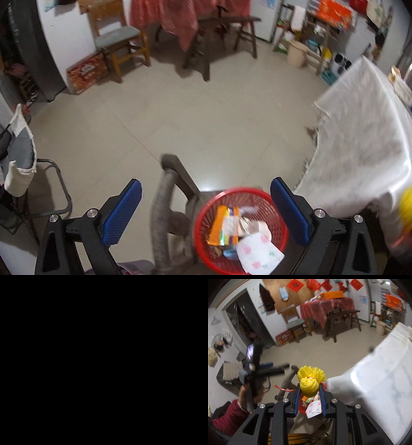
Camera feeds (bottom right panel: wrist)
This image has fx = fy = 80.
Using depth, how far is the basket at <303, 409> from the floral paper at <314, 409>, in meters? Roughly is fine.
approx 0.09 meters
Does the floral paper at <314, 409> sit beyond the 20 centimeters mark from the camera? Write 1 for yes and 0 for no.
1
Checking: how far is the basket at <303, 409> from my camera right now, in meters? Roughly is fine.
Close to 0.41 meters.
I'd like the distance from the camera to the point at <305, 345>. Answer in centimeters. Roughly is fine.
About 158 centimeters.
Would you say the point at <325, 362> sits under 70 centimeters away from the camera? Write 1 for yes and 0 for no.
0
